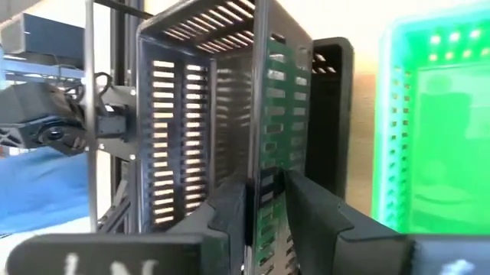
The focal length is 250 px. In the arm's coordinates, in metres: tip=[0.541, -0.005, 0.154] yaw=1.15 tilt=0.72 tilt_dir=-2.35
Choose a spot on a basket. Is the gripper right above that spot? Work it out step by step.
Basket: at (225, 49)
Spot straight below the gripper: (361, 142)
Error right in the picture: about -0.073 m
Error up in the picture: about 0.073 m
Picture right, in the arm's axes = (cos(yaw), sin(yaw)) = (cos(1.15), sin(1.15)) = (0.408, 0.913)
Picture up, in the arm's axes = (-sin(yaw), cos(yaw)) = (-0.913, 0.408)
Move = error right * picture right + error up * picture up = -0.073 * (0.408, 0.913) + 0.073 * (-0.913, 0.408) = (-0.096, -0.037) m
Goal = tip + move = (0.541, -0.005) + (-0.096, -0.037) = (0.445, -0.042) m
Length of the move = sqrt((-0.096)^2 + (-0.037)^2) = 0.103 m
Lined up (within 0.02 m)? 0.103 >= 0.02, so no
